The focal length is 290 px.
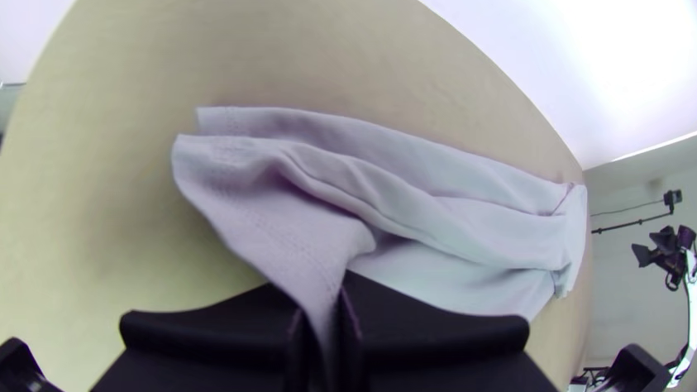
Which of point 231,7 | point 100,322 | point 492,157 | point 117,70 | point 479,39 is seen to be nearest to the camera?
point 100,322

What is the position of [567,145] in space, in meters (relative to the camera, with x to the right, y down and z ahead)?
(0.636, -0.143, 0.636)

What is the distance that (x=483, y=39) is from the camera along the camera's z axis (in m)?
0.337

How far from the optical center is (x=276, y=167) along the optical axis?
0.419 ft

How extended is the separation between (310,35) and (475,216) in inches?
7.45

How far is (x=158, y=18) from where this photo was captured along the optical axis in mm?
109

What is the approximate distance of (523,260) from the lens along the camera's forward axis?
260mm

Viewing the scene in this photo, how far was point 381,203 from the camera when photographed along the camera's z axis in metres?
0.162

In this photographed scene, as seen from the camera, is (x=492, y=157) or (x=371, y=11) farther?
(x=492, y=157)

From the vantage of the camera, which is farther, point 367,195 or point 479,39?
point 479,39

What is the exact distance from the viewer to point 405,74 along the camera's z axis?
212 millimetres

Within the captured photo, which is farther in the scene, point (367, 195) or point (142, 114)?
point (367, 195)

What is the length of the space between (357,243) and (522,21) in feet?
1.295

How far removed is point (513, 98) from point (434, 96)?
9.41 inches

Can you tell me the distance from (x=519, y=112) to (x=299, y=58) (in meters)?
0.374

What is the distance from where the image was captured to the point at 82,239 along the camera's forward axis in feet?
0.254

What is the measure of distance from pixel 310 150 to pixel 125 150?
89 mm

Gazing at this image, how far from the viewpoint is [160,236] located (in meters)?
0.099

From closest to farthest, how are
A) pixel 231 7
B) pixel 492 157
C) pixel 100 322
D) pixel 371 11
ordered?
pixel 100 322
pixel 231 7
pixel 371 11
pixel 492 157

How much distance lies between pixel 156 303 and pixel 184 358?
0.078 m

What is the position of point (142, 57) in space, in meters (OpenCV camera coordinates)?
(-0.101, -0.071, 0.103)

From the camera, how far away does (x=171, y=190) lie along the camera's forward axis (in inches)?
4.15

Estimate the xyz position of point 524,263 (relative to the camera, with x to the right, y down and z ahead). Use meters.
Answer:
(0.192, 0.072, 0.261)
